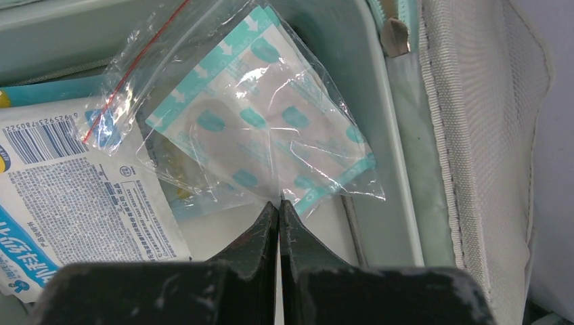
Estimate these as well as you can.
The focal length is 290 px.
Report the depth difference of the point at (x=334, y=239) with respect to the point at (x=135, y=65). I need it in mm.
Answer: 87 mm.
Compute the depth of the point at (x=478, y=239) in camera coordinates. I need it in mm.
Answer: 118 mm.
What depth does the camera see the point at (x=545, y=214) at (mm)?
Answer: 269 mm.
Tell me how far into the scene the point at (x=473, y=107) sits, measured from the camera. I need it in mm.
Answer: 126 mm.
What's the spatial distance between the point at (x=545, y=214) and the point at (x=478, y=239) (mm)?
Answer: 222 mm.
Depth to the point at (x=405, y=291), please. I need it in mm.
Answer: 32 mm.
